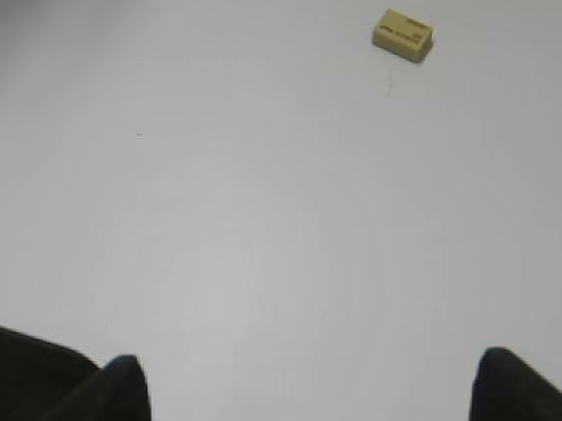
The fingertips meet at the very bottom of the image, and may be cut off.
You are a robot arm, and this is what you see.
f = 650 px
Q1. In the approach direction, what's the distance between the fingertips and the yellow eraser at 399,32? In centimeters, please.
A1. 31.8

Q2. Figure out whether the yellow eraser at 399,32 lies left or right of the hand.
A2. right

